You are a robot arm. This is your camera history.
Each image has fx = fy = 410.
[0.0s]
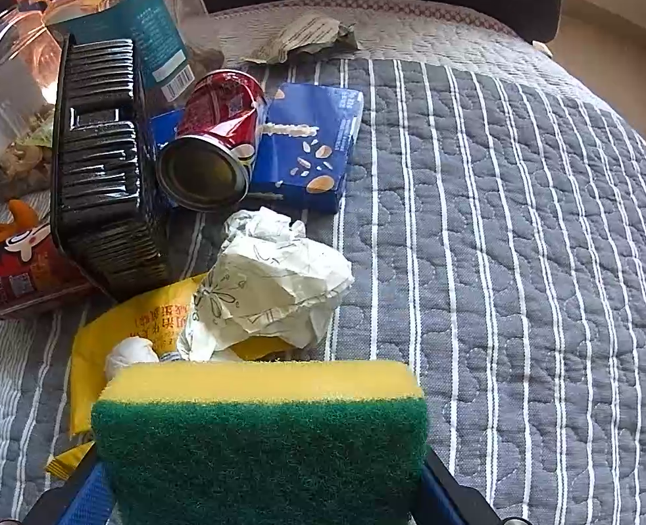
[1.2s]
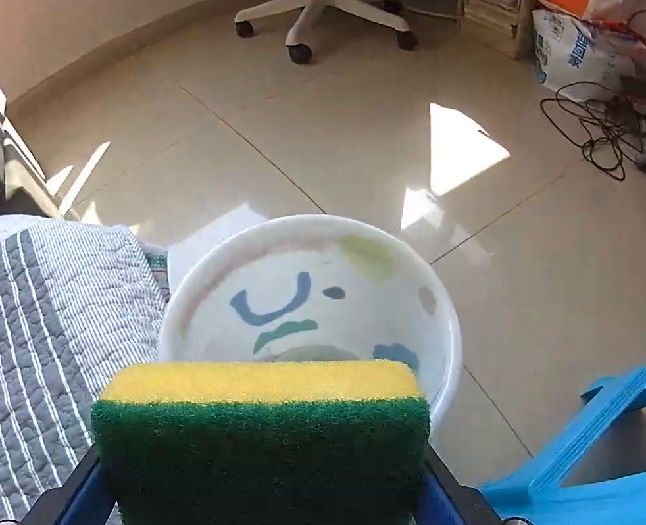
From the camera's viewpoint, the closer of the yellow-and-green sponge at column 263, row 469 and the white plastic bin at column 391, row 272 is the yellow-and-green sponge.
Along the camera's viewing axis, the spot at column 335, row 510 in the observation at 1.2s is 9.0 cm out.
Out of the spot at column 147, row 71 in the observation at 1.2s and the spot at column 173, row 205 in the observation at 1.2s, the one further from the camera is the spot at column 147, row 71 in the observation at 1.2s.
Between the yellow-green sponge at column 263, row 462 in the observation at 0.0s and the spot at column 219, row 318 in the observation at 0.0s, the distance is 8.6 cm.
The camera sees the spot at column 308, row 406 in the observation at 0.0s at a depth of 9.0 cm.
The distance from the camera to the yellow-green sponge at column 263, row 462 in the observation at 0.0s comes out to 8.8 cm.
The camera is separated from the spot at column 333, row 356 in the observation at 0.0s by 19.6 cm.
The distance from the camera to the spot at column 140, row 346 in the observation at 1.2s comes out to 28.7 cm.
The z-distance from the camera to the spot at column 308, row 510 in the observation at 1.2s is 8.9 cm.
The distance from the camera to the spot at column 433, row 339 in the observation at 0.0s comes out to 19.8 cm.
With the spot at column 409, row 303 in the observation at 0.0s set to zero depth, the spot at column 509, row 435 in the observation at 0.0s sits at -3.7 cm.
